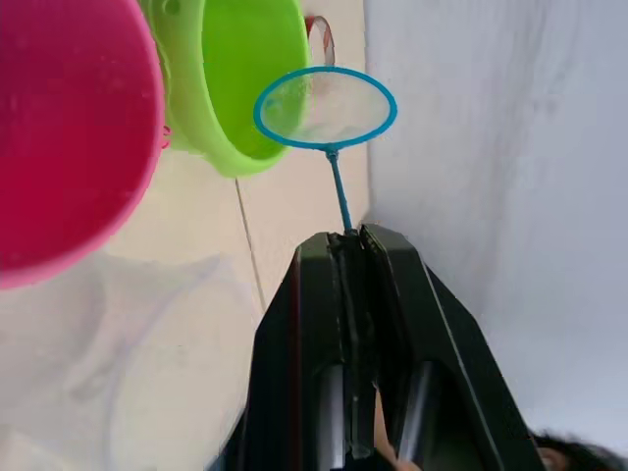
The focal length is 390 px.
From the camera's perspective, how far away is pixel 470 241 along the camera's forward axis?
71.6 centimetres

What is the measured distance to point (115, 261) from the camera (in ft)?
0.775

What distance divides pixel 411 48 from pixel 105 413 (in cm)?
58.2

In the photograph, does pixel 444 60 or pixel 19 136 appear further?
pixel 444 60

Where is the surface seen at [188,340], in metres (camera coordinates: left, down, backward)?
(0.102, 0.088, -0.310)

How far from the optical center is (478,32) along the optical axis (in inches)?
20.70

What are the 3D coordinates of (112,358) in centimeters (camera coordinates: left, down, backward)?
(13.0, 8.1, -24.4)

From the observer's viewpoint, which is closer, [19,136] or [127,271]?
[19,136]

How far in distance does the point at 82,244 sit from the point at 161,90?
0.212ft

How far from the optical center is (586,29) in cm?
47.3

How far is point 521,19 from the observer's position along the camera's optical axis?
0.496 m

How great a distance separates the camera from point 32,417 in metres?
0.201

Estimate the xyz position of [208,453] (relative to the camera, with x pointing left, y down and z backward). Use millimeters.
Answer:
(101, 209, -360)

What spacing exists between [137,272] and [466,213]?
58.5cm

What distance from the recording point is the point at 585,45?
1.579 feet

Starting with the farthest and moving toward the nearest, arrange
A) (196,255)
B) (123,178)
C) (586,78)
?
(586,78)
(196,255)
(123,178)

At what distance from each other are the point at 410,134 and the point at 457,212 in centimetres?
16.6

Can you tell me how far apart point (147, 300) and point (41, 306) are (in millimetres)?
72

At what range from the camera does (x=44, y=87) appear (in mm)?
154

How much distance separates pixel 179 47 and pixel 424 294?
0.542 feet

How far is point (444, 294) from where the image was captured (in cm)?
6.6

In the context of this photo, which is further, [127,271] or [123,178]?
[127,271]

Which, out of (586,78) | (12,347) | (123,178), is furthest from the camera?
(586,78)
